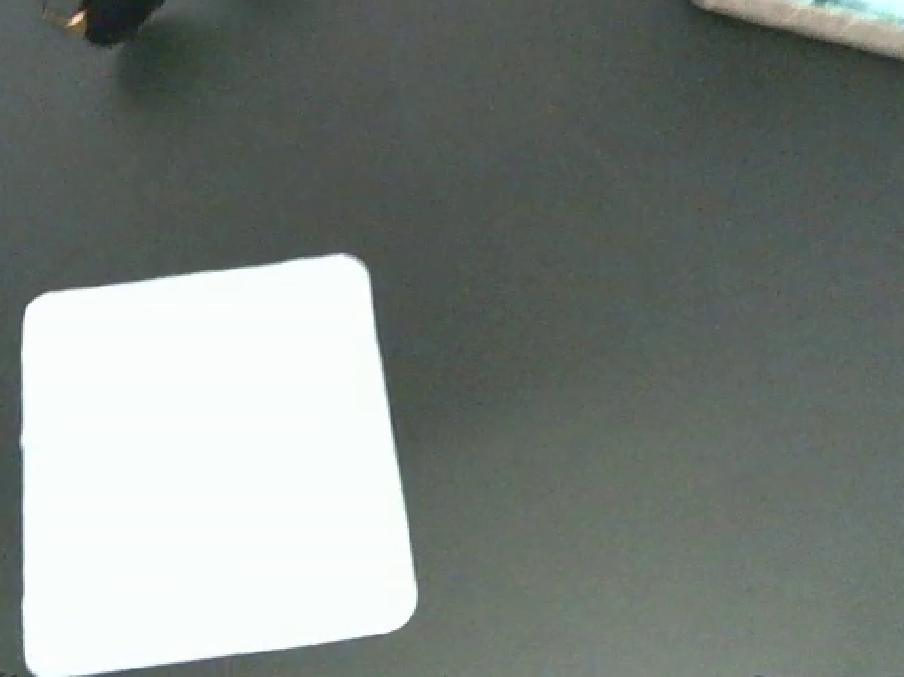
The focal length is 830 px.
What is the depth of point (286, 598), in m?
0.28
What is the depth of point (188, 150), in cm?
34.9
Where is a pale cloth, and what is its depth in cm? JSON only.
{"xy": [210, 464], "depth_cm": 29.9}
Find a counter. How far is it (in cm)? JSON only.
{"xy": [744, 375], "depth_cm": 31.3}
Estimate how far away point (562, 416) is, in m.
0.31
